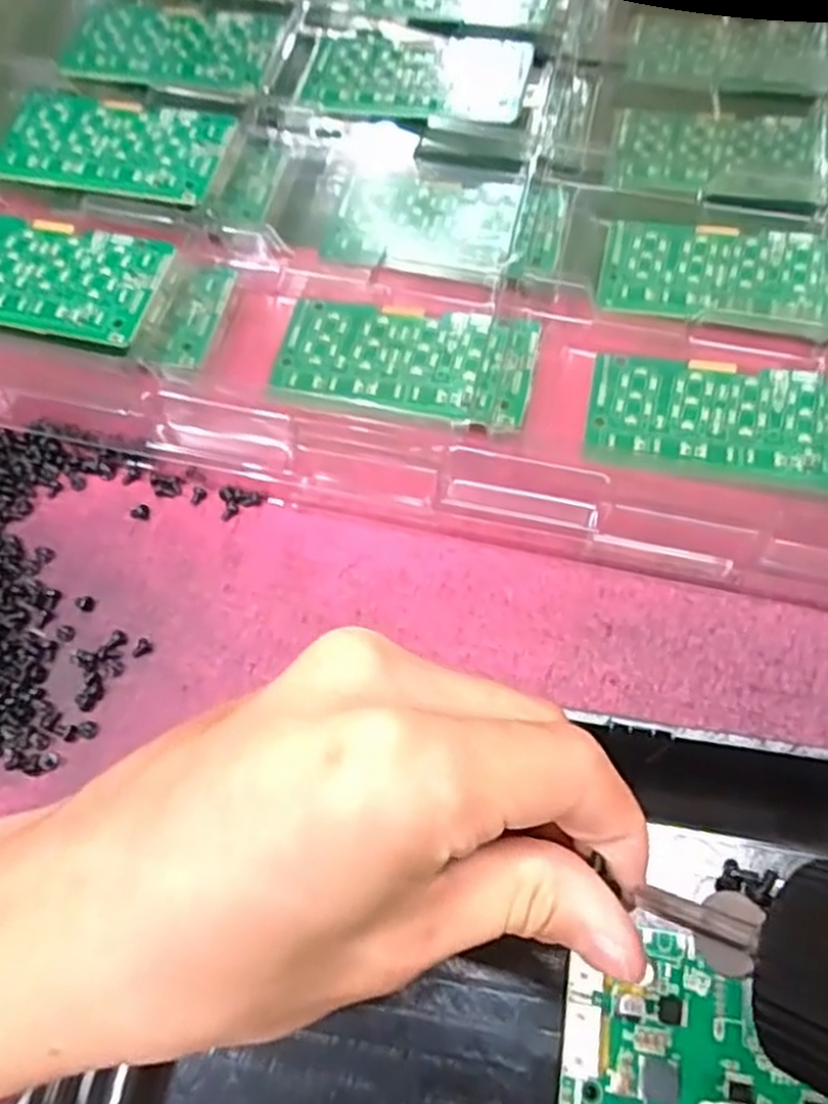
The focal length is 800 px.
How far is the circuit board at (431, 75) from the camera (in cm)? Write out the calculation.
Endpoints: (306, 67), (526, 84)
Physical size ≈ 9.4 cm
Size in pixels = √((526 - 306)² + (84 - 67)²) = 221 px
Distance from the camera = focal length · physical size / size in pixels = 800 · 9.4 / 221 = 34.0 cm
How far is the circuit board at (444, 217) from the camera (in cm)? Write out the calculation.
Endpoints: (334, 206), (563, 236)
Physical size ≈ 9.3 cm
Size in pixels = √((563 - 334)² + (236 - 206)²) = 231 px
Distance from the camera = focal length · physical size / size in pixels = 800 · 9.3 / 231 = 32.2 cm
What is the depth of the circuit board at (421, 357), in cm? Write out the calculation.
Endpoints: (281, 341), (533, 379)
Physical size ≈ 9.3 cm
Size in pixels = √((533 - 281)² + (379 - 341)²) = 255 px
Distance from the camera = focal length · physical size / size in pixels = 800 · 9.3 / 255 = 29.2 cm
